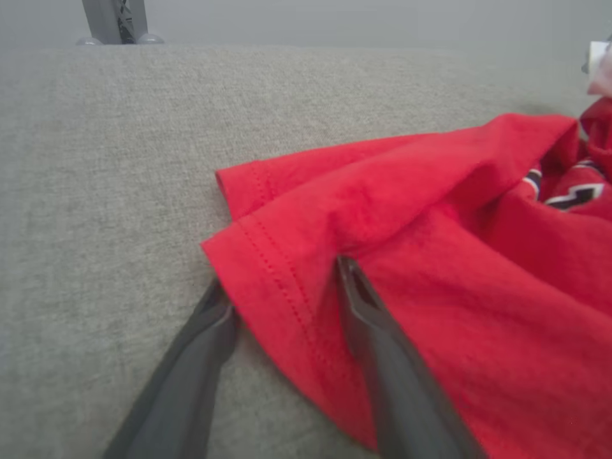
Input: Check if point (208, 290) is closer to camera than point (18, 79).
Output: yes
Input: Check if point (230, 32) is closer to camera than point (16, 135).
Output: no
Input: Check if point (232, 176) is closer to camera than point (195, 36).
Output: yes
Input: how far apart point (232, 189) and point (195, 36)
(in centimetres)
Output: 44.2
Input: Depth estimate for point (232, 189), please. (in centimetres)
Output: 11.0
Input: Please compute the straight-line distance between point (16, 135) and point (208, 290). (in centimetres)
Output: 9.8
